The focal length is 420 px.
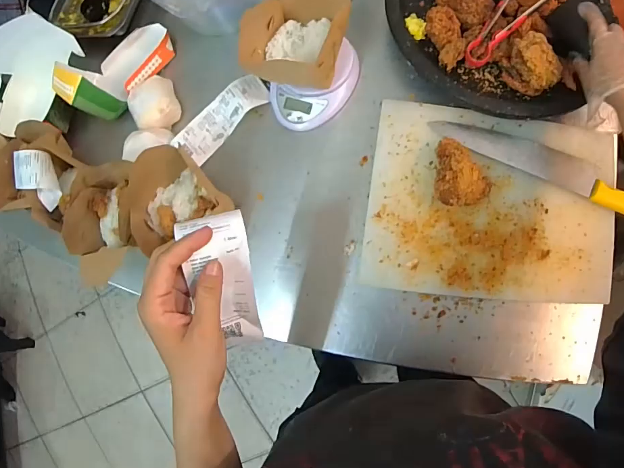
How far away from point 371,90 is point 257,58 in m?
0.170

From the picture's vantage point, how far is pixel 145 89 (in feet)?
1.874

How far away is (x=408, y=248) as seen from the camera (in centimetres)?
51.1

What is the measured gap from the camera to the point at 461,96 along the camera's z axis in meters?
0.481

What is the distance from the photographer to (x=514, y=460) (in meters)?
0.211

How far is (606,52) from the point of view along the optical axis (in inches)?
14.45

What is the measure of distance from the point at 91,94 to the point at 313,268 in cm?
42.0

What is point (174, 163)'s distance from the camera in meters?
0.532

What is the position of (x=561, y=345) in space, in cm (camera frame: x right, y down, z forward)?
(32.3, 16.1, 47.1)

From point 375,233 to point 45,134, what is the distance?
0.529 m

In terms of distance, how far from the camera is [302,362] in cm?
135.2

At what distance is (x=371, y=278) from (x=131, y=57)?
52.2cm

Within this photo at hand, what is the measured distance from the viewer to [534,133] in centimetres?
50.3

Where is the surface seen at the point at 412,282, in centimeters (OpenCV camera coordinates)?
(12.4, 6.2, 50.9)

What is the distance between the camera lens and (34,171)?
0.509m

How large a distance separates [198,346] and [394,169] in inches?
13.52

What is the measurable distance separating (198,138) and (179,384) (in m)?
0.377

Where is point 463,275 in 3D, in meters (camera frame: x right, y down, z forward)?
(0.186, 0.055, 0.495)
